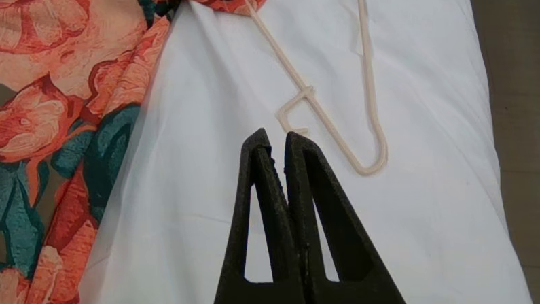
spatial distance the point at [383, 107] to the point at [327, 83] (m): 0.04
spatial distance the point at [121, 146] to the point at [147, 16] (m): 0.11
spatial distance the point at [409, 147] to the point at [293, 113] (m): 0.08
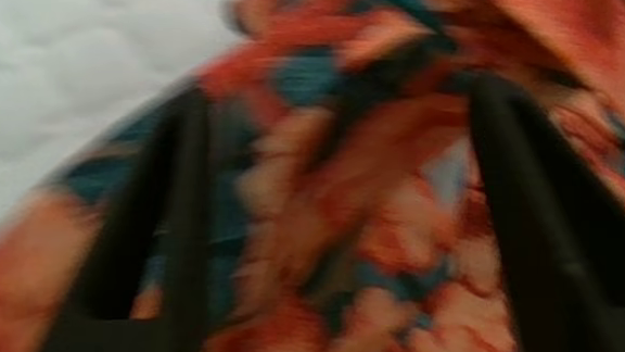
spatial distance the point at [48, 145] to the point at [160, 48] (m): 0.11
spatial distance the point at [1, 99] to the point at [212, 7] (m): 0.17
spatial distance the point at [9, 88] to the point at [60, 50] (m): 0.05
